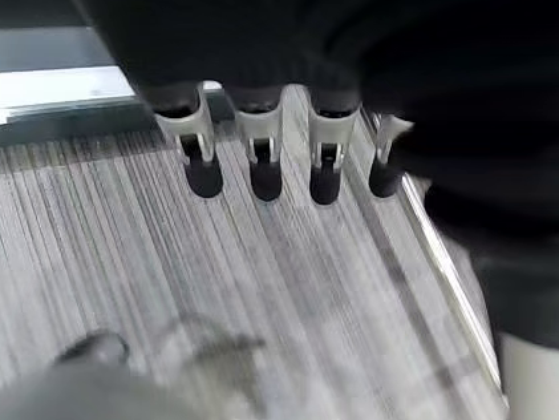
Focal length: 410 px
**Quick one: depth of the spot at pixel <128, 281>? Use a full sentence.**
The camera is separated from the spot at pixel <128, 281> by 58.8 cm.

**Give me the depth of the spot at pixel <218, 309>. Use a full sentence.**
From where the picture was taken, the spot at pixel <218, 309> is about 60.2 cm away.

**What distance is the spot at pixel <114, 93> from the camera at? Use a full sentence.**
Along the camera's viewing axis, the spot at pixel <114, 93> is 56.2 cm out.

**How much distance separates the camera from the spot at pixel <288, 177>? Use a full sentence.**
The camera depth at the spot at pixel <288, 177> is 72.6 cm.

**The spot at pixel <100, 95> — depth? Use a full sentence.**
Judging by eye, the spot at pixel <100, 95> is 55.4 cm from the camera.

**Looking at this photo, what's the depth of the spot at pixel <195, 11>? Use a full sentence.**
From the viewpoint of this photo, the spot at pixel <195, 11> is 7.7 cm away.

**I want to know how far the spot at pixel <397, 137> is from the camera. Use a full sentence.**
The spot at pixel <397, 137> lies at roughly 7.9 cm from the camera.

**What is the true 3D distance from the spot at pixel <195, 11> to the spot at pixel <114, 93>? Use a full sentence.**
The actual distance between the spot at pixel <195, 11> and the spot at pixel <114, 93> is close to 52.9 cm.

